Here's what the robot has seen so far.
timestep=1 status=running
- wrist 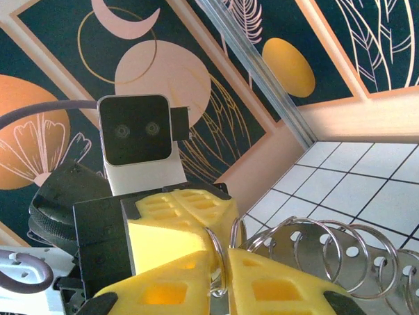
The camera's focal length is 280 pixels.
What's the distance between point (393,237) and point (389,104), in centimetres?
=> ~27.8cm
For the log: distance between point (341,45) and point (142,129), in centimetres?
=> ~51.3cm
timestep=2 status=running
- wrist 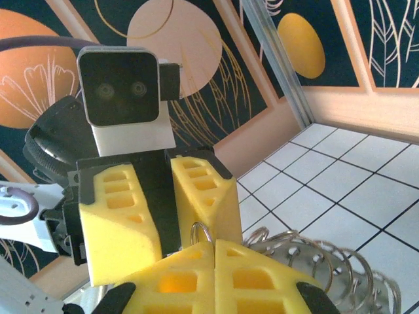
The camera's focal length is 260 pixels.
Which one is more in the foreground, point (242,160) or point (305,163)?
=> point (305,163)
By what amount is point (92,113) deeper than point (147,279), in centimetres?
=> ~8.7cm
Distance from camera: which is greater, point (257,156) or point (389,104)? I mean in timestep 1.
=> point (257,156)
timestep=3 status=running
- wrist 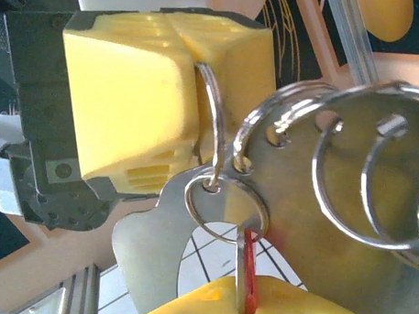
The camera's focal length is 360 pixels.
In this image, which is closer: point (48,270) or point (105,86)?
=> point (105,86)
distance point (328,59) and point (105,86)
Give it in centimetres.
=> ~78.2cm
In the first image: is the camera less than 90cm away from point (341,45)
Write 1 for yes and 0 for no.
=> 1
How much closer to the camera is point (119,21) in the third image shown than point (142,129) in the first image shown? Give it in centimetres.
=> 7.4cm
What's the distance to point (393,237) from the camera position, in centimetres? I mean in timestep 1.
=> ~40.6cm
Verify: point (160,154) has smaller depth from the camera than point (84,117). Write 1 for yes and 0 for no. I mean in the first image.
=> 1
